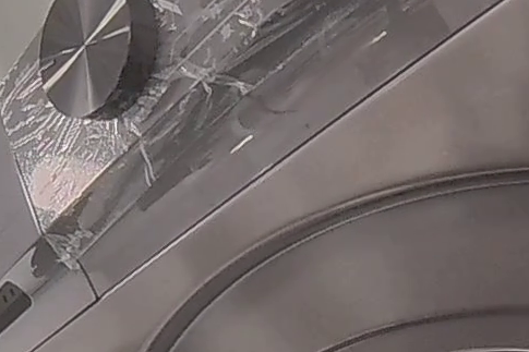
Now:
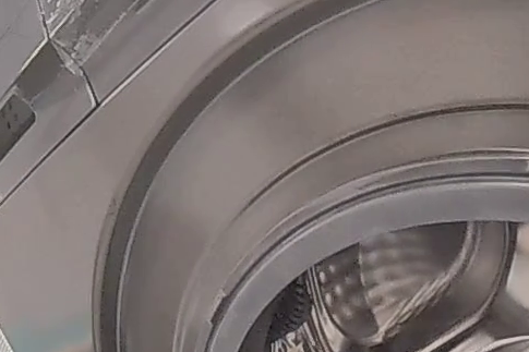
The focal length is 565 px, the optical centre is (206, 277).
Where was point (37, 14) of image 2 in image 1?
[28, 202]
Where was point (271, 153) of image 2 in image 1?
[278, 350]
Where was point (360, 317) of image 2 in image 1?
out of view
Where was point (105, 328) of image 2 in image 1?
out of view
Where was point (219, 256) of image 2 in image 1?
out of view
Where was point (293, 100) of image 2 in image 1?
[299, 303]
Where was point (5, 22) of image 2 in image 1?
out of view
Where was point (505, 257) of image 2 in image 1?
out of view
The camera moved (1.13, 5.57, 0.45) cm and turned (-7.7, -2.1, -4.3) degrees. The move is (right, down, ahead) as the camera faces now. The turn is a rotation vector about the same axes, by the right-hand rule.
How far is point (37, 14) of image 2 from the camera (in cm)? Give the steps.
Match in image 1: (28, 202)
Lens distortion: too large to triangulate
Estimated depth ≈ 26.8 cm
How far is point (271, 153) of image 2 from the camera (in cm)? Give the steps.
Match in image 1: (278, 350)
Lens distortion: small
Corrected for the turn = (278, 350) rotated by (7.7, 2.1, 4.3) degrees = (296, 280)
Parallax in y = 280 − 153 = 127 px
Pixels from centre = 280 − 277 = 3 px
Depth = (focal length × move down − pixels from centre × move ahead) ÷ parallax = (565 × 5.57 − 3 × 0.45) ÷ 127 = (3147.05 − 1.35) ÷ 127 = 3145.7 ÷ 127 = 24.8 cm
